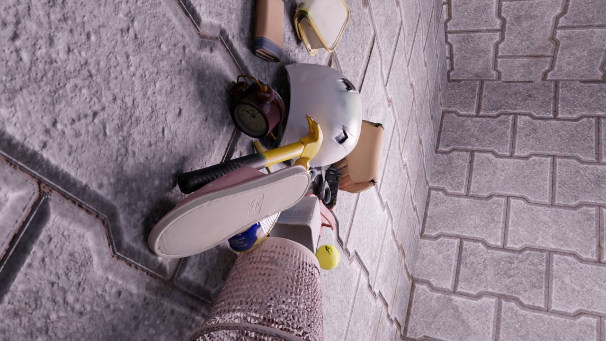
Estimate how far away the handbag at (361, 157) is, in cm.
117.7
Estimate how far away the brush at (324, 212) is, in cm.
104.3
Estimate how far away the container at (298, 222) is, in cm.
91.3
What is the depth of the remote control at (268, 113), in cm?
82.6
